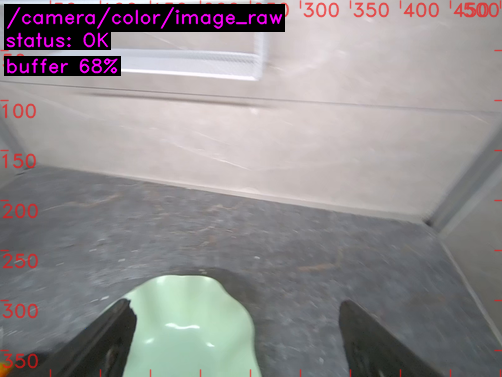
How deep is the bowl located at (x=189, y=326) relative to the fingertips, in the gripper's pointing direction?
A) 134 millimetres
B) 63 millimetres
A)
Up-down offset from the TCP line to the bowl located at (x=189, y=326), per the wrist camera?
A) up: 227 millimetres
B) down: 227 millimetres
B)
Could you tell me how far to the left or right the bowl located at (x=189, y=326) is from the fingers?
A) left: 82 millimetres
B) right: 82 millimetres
A)
